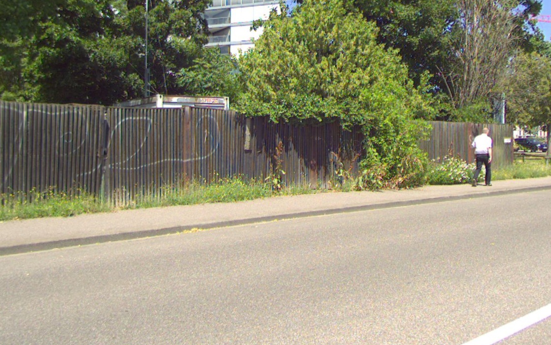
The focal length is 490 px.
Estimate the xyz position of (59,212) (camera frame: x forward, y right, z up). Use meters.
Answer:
(8.70, -3.88, -0.69)

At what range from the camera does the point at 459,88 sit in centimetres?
2074

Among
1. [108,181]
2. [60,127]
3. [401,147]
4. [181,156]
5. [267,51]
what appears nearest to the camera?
[60,127]

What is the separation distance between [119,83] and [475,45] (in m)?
18.1

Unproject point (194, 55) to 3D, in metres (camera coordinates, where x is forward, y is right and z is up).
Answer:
(32.99, -5.62, 7.78)

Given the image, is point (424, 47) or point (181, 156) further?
point (424, 47)

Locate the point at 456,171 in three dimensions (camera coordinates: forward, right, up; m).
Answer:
(16.43, 5.89, 0.08)

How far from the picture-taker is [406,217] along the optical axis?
9.28 m

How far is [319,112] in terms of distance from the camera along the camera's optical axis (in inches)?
518

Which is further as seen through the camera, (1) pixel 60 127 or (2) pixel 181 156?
(2) pixel 181 156

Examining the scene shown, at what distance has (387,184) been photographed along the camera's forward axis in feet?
47.2

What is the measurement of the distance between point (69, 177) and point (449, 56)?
17.8m

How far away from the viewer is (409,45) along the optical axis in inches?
942

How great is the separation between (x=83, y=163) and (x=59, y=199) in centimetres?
90

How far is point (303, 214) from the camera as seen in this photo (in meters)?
9.74

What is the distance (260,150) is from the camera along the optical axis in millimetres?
12404

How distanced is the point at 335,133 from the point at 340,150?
0.54 metres

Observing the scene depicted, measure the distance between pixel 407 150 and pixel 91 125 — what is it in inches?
350

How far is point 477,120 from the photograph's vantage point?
19.2 m

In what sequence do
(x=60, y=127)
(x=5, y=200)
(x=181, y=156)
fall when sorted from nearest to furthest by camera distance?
(x=5, y=200) < (x=60, y=127) < (x=181, y=156)

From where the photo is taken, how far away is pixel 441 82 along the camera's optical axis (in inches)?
906

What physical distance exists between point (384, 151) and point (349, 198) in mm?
4175

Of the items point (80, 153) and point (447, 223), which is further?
point (80, 153)
